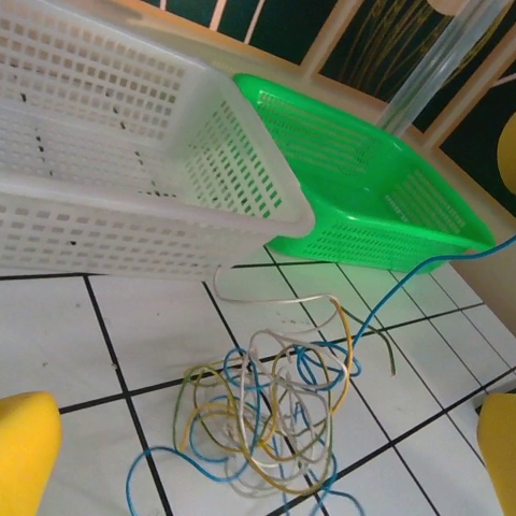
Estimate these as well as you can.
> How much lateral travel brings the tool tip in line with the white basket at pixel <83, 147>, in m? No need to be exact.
0.18 meters to the left
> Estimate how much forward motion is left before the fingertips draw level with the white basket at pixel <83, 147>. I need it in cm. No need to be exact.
roughly 35 centimeters
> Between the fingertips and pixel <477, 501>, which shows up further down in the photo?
pixel <477, 501>
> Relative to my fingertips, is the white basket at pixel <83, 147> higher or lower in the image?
higher
